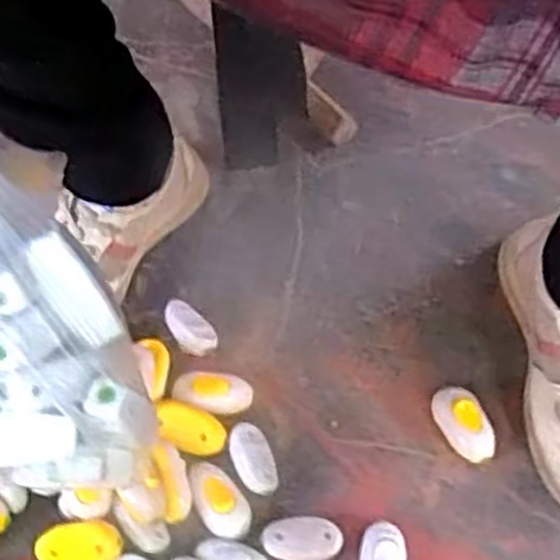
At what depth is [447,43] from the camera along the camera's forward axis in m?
0.29

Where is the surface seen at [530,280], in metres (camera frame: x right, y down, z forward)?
(0.186, 0.002, 0.643)

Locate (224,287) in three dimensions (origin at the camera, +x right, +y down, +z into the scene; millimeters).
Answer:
(-47, 7, 691)

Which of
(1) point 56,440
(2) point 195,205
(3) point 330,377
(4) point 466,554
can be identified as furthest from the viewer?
(2) point 195,205

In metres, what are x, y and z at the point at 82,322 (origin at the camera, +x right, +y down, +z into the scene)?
(-0.093, 0.020, 0.382)

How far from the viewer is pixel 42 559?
0.54m

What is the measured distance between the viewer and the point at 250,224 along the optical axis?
730 millimetres

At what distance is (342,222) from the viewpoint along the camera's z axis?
73.7cm

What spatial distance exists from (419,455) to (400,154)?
292mm

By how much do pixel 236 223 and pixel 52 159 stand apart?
34.5 centimetres

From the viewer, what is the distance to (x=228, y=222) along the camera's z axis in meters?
0.73

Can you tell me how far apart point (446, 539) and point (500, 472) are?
0.07 meters

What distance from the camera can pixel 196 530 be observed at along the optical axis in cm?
56.3

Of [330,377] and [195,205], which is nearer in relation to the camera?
[330,377]

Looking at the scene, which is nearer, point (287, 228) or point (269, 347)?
point (269, 347)

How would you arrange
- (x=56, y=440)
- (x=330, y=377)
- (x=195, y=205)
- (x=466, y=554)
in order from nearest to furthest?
(x=56, y=440), (x=466, y=554), (x=330, y=377), (x=195, y=205)

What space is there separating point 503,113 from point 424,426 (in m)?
0.33

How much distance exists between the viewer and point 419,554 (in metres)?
0.57

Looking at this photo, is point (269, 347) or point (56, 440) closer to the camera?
point (56, 440)

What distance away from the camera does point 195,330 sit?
63.6 centimetres

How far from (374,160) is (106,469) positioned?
451mm

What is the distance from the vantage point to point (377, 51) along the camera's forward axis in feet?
1.02

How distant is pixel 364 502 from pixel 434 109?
1.278 ft
